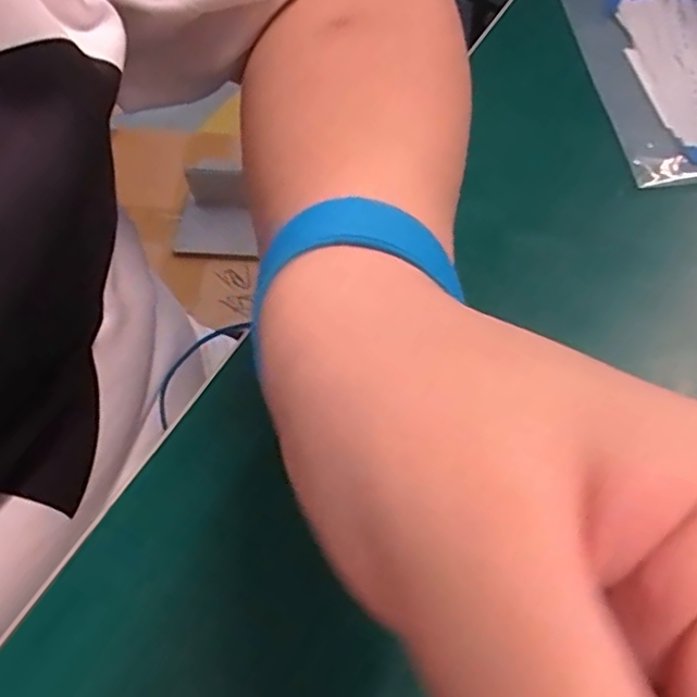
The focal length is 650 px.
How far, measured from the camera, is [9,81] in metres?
0.15

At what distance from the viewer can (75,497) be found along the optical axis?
245mm

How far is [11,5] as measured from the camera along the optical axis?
153 mm

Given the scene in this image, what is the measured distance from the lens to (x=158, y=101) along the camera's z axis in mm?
264

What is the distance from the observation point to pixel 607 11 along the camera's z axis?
31.0 centimetres

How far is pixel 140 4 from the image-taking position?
0.22 meters

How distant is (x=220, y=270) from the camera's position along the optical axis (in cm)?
73.0

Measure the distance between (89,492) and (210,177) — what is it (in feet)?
1.85

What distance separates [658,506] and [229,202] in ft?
2.38

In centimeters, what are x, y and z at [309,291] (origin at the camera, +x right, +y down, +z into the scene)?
(-0.7, -1.1, 12.4)

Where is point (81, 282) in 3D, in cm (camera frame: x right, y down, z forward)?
(-7.8, -2.0, 19.7)

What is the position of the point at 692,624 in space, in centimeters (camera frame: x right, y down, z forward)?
(4.2, 3.4, 7.7)

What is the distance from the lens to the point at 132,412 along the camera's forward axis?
26.8 cm

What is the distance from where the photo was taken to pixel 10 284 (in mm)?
167
